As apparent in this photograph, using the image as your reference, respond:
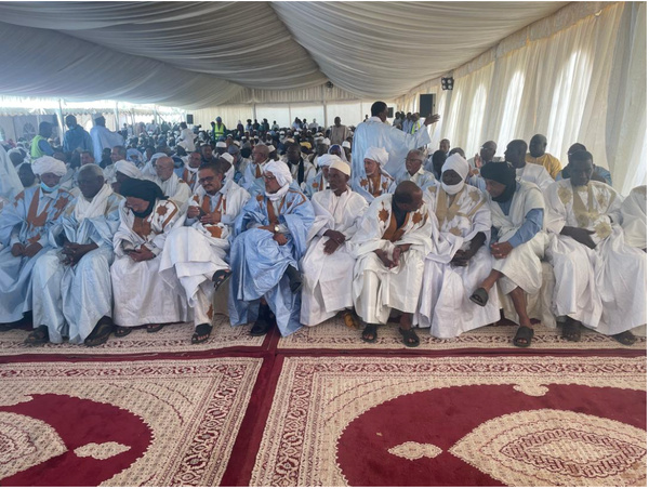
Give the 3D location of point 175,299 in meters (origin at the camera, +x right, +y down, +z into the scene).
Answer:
(-1.24, 0.46, 3.76)

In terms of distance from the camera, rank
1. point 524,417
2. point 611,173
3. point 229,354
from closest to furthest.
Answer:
point 524,417 → point 229,354 → point 611,173

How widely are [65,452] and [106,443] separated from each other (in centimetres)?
19

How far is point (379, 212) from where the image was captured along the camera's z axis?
361 cm

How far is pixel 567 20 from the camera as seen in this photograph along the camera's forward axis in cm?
566

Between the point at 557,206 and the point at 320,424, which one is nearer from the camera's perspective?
the point at 320,424

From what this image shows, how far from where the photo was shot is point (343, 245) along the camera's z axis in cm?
379

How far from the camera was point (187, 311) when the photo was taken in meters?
3.84

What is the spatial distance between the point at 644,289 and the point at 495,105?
250 inches

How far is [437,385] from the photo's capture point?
278cm

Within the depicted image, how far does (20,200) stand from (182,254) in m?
1.84

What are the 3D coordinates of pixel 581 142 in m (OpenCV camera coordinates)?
(3.14, -1.25, 5.50)

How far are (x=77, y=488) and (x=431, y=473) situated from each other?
5.19 ft

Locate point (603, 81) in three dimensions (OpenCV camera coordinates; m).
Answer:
(3.25, -1.90, 5.27)

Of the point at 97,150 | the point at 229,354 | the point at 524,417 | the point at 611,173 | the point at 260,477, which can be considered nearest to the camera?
the point at 260,477

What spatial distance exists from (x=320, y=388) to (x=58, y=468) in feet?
4.62

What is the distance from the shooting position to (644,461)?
210cm

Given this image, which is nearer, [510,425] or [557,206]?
[510,425]

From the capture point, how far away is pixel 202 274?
3.51 metres

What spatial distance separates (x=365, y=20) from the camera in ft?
18.2

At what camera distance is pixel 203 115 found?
29578 mm

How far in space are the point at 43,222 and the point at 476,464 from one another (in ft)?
13.1

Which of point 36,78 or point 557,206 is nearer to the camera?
point 557,206
